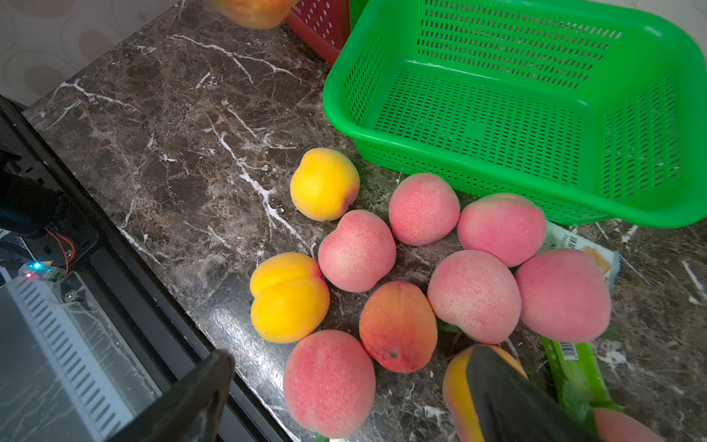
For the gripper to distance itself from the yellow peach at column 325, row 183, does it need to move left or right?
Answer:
right
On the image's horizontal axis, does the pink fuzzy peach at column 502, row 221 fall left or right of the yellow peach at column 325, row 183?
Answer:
right
